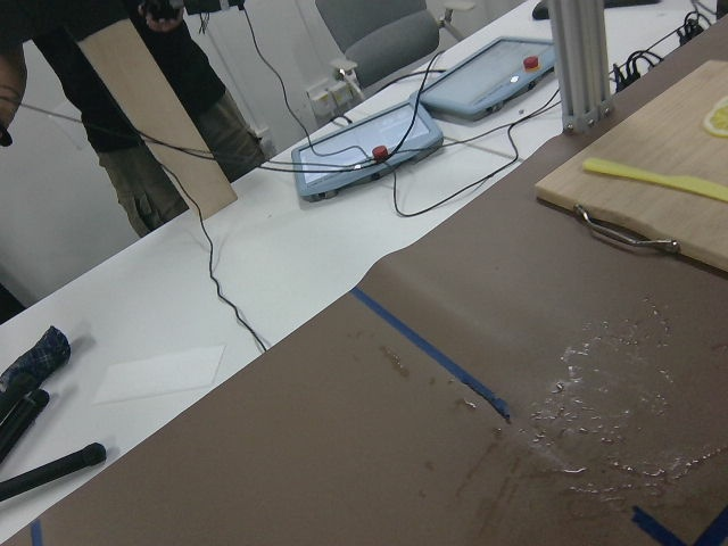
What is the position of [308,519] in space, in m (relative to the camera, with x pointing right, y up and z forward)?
(-0.045, -0.197, 0.427)

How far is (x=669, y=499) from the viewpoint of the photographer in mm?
351

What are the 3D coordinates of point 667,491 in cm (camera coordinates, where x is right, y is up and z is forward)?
(20.4, -14.6, 35.5)

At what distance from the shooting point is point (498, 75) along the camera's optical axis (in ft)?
3.194

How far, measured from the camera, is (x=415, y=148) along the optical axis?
0.893 metres

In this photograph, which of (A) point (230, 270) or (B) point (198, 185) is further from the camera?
(B) point (198, 185)

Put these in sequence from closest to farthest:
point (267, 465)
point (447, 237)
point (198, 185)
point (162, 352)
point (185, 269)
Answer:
point (267, 465), point (447, 237), point (162, 352), point (185, 269), point (198, 185)

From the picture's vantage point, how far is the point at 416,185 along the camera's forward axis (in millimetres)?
857

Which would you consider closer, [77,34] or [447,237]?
[447,237]

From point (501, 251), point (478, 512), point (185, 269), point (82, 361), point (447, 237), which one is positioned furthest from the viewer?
point (185, 269)

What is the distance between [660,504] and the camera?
35.1 cm

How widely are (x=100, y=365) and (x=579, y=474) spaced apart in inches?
27.88

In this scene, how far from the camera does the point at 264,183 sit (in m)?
1.031

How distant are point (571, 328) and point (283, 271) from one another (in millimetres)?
472

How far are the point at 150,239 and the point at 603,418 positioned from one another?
88.8 centimetres

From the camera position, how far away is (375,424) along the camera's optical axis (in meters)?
0.465

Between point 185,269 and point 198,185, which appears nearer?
point 185,269

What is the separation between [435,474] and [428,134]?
0.633 meters

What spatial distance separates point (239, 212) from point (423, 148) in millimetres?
360

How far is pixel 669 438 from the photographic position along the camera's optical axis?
37.7 cm

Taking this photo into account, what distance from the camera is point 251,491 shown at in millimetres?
461

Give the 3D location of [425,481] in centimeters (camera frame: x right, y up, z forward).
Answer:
(4.8, -16.2, 41.6)

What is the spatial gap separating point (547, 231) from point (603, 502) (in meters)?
0.279
